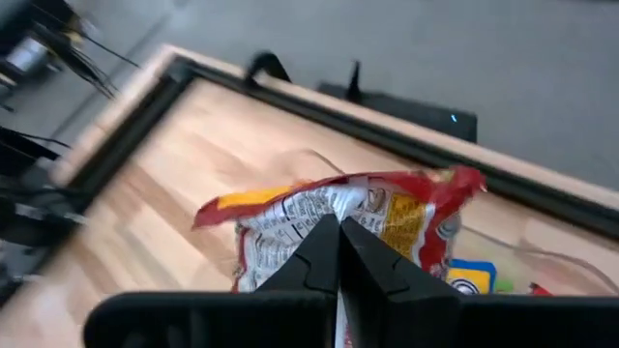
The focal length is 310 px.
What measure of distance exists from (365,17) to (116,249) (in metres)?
1.611

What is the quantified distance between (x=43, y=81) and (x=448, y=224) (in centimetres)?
390.9

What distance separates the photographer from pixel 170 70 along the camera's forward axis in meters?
0.588

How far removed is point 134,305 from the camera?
1.36 inches

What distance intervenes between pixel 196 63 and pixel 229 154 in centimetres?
21.9

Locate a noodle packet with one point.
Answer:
[339, 215]

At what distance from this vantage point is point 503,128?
111.2 cm

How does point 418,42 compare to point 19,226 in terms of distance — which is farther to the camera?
point 418,42

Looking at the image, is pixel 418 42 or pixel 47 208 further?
pixel 418 42

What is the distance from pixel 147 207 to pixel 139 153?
119 millimetres

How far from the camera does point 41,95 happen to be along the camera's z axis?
2.815 metres

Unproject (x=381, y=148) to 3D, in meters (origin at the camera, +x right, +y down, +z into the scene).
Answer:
(0.087, -0.031, 0.380)

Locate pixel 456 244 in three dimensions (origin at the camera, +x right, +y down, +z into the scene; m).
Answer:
(0.143, 0.068, 0.304)

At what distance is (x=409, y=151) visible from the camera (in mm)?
350

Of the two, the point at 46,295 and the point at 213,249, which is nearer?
the point at 213,249

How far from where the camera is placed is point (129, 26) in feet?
9.132

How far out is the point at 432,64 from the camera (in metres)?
1.350

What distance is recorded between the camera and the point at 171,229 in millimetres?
437
